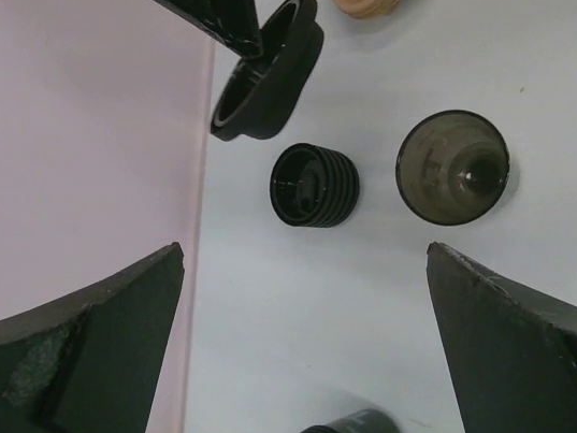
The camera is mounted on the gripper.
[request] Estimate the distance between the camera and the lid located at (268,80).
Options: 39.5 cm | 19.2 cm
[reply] 19.2 cm
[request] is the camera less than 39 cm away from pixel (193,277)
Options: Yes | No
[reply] No
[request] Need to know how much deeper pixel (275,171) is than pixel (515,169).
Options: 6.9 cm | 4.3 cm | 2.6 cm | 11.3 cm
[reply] 11.3 cm
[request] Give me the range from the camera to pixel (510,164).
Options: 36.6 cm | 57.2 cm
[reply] 36.6 cm
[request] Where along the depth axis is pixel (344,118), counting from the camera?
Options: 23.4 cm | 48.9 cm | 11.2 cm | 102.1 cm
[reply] 48.9 cm
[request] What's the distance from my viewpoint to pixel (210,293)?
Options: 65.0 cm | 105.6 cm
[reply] 65.0 cm
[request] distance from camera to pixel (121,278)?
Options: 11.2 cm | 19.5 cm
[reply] 11.2 cm
